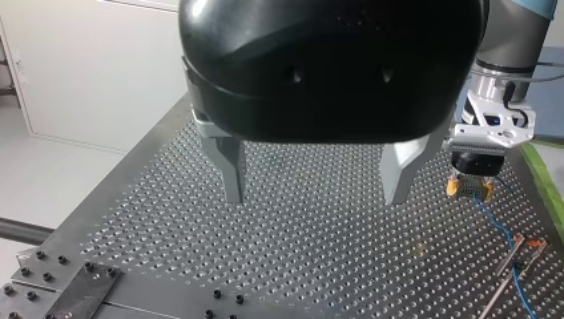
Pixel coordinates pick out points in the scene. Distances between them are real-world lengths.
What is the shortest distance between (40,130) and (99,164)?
1.128 ft

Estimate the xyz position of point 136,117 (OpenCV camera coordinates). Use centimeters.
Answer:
(-65.8, -23.8, 177.4)

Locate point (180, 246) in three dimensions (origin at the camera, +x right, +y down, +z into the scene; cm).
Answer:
(-15.3, 10.7, 58.3)

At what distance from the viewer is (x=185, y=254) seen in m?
0.57

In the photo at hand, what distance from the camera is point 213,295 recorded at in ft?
1.71

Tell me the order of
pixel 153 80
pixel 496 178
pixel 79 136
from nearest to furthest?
pixel 496 178 → pixel 153 80 → pixel 79 136

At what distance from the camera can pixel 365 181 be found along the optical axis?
77.6 cm

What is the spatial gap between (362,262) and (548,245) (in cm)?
34.2

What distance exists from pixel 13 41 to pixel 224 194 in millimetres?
1511

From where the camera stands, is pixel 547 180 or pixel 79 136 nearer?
pixel 547 180

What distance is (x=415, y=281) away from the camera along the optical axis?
0.59 m

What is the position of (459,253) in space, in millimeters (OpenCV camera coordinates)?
(274, 129, 644)

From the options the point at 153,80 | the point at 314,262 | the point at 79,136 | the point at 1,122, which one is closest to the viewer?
the point at 314,262

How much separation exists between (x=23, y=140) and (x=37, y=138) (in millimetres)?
60

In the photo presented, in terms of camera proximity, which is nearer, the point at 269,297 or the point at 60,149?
the point at 269,297

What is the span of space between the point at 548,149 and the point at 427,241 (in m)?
0.56

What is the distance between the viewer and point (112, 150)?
189.5 cm

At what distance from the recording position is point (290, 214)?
67.1 cm

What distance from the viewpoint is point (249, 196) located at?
69.5 centimetres

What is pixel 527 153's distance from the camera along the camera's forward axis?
0.96 metres

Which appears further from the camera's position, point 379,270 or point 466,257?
point 466,257

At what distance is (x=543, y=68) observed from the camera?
129.1cm

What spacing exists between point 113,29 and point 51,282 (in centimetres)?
130.5
